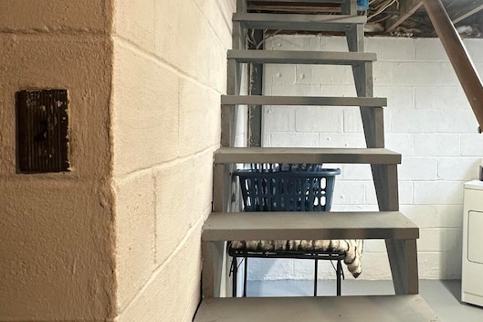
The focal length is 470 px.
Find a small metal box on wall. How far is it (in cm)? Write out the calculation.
Position in the image: (42, 131)
Edges: (42, 90), (42, 173)
Size in the image = 173 - 90 = 83 px
Physical size ~ 12.8 cm
Distance = focal length * physical size / size in the image = 470 * 12.8 / 83 = 72.5 cm
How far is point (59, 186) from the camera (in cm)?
73.6
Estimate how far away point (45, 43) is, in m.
0.731
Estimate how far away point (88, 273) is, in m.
0.739
